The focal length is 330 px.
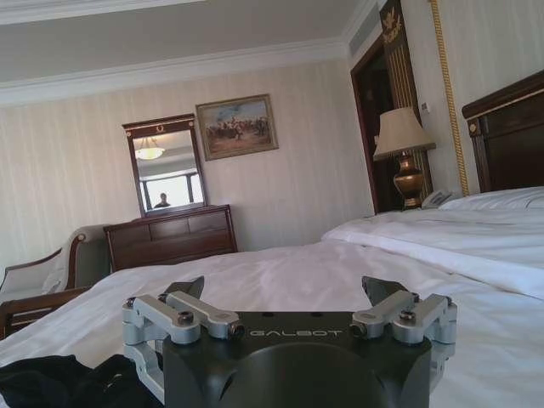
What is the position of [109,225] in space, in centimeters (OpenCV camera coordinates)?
(-144.3, 17.6, 300.2)

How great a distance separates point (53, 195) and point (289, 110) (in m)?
2.60

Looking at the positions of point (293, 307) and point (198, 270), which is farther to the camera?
point (198, 270)

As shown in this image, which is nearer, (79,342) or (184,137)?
(79,342)

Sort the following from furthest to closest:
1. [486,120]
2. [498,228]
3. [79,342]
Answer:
[486,120] > [498,228] > [79,342]

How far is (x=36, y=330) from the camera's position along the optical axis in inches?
33.81

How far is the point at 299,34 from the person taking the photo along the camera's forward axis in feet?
11.18

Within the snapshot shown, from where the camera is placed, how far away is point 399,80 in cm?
265.7

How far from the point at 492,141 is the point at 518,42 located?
0.48 m

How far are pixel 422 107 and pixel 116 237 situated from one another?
2759 millimetres

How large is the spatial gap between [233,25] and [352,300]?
3.04 metres

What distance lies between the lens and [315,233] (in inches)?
142.58

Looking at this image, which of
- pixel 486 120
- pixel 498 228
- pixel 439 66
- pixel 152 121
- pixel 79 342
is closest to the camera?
pixel 79 342

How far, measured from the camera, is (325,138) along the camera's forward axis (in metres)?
3.64

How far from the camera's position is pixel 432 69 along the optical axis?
2271mm

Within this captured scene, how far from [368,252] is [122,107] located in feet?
10.69

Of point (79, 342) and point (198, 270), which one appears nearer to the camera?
point (79, 342)

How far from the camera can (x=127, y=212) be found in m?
3.45

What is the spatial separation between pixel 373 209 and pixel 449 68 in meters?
1.82

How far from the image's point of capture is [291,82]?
3.61m

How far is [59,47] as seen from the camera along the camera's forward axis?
285.1cm

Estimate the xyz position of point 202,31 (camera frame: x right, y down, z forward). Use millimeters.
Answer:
(-604, -1603, 3029)

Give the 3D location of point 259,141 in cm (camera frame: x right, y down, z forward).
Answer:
(-9.8, -69.3, 357.4)
